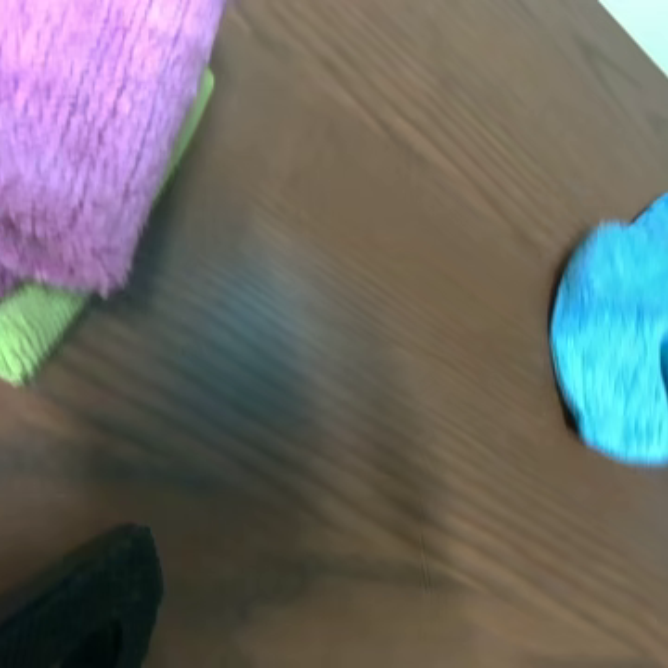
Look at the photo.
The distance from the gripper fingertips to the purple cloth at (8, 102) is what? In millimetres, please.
roughly 121 mm
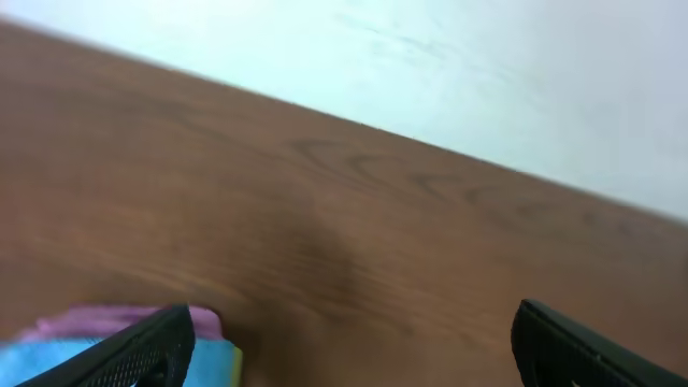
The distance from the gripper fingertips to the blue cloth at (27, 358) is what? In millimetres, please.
roughly 221 mm
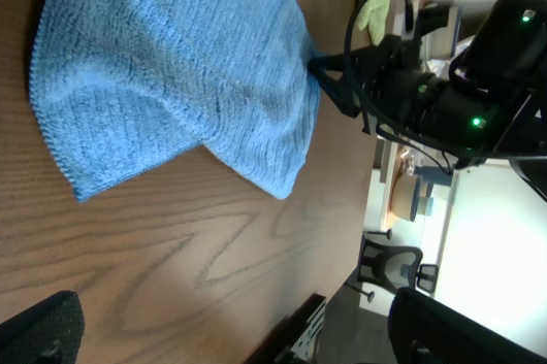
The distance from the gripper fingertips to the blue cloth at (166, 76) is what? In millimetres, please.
roughly 166 mm
